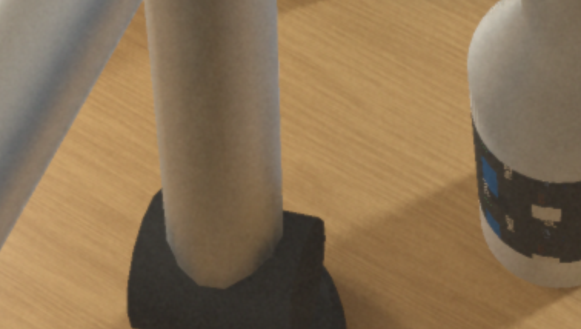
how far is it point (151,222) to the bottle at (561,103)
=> ~7.6 inches
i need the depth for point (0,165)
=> ~23.1 inches
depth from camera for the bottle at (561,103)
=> ~27.9 inches
